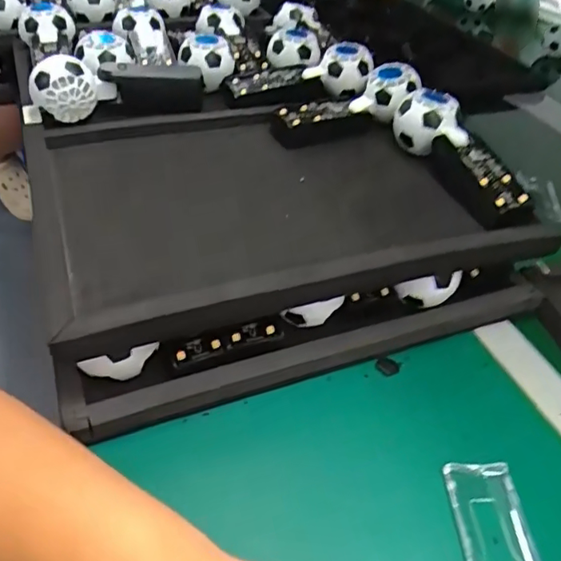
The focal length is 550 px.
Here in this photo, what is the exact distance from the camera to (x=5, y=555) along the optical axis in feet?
0.869

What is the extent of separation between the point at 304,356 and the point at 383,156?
0.229 metres

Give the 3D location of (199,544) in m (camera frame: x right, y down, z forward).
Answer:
(-0.042, 0.138, 0.286)

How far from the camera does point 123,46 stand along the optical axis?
1.903 feet

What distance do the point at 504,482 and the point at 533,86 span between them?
765mm

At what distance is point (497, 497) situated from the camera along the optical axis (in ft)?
1.212

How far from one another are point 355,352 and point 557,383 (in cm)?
16.5

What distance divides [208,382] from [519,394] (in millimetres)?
249

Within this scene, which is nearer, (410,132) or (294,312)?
(294,312)

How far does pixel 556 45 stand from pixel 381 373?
91.0 cm

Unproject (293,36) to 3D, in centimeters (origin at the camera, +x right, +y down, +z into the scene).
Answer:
(1.5, -28.4, 63.4)

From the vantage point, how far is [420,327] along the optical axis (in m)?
0.467

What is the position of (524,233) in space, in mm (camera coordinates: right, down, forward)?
(202, -39, 452)

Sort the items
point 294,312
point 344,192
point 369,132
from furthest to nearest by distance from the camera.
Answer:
point 369,132
point 344,192
point 294,312

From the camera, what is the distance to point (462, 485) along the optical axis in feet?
1.235

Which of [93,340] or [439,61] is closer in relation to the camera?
[93,340]

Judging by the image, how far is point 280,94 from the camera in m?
0.600

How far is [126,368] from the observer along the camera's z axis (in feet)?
1.277

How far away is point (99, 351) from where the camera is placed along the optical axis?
354mm

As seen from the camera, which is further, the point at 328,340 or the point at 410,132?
the point at 410,132

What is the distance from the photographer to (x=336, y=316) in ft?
1.475

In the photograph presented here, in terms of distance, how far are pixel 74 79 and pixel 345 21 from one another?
2.202 feet

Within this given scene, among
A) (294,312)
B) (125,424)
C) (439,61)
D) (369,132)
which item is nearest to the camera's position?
(125,424)
